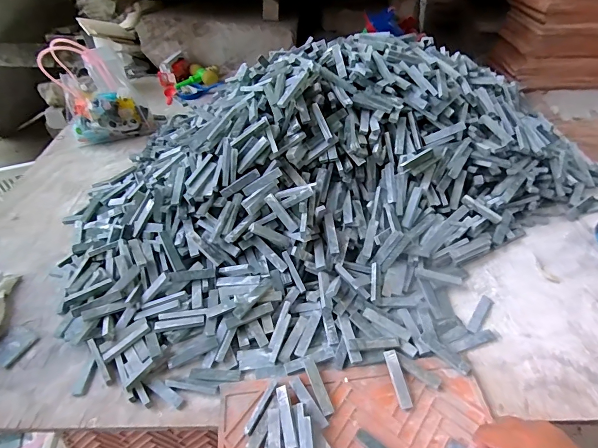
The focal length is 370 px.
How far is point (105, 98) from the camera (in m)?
0.727
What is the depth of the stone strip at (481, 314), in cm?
47.4
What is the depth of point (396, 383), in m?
0.413
